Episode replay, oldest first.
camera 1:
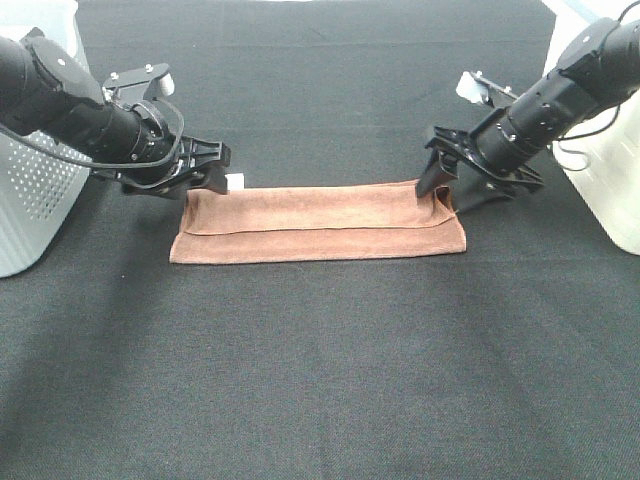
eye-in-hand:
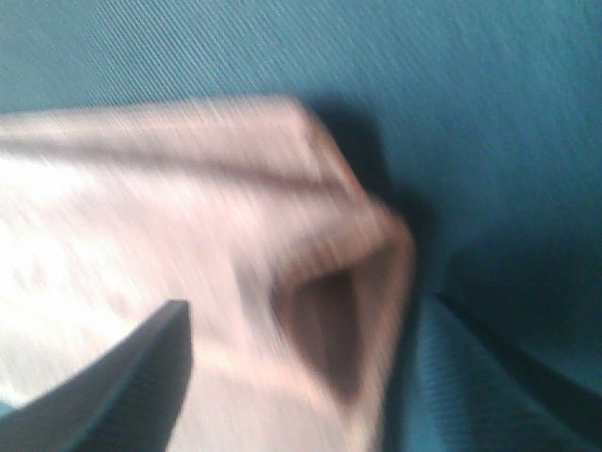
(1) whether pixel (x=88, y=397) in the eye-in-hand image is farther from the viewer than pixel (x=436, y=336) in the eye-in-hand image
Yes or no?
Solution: no
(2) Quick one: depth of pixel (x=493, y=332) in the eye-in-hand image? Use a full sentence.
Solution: The distance from the camera to pixel (x=493, y=332) in the eye-in-hand image comes out to 9.7 cm.
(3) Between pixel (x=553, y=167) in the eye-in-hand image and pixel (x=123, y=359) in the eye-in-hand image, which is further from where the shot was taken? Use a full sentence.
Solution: Between pixel (x=123, y=359) in the eye-in-hand image and pixel (x=553, y=167) in the eye-in-hand image, the greater distance from the camera belongs to pixel (x=553, y=167) in the eye-in-hand image.
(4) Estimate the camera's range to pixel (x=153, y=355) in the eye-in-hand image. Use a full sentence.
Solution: Along the camera's viewing axis, pixel (x=153, y=355) in the eye-in-hand image is 9.2 cm out.
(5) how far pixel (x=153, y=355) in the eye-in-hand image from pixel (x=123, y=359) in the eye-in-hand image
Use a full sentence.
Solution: Pixel (x=123, y=359) in the eye-in-hand image lies at a distance from pixel (x=153, y=355) in the eye-in-hand image of about 0.6 cm.
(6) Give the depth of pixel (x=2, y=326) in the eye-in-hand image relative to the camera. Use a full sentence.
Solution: Judging by eye, pixel (x=2, y=326) in the eye-in-hand image is 21.1 cm from the camera.
